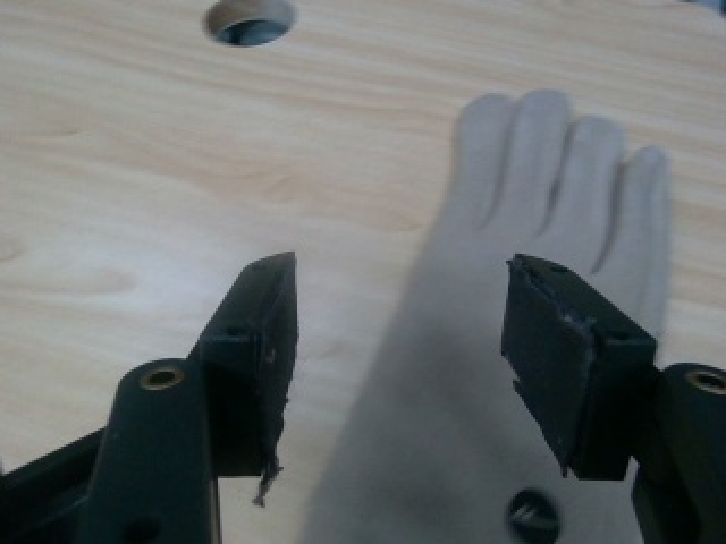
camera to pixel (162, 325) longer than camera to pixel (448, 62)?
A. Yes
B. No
B
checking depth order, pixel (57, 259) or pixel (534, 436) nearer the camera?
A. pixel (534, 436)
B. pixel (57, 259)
A
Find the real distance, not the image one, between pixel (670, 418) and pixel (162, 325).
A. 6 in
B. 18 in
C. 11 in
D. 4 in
A
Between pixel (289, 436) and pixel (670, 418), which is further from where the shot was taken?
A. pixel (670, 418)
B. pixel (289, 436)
B
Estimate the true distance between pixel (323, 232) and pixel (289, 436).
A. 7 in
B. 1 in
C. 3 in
C
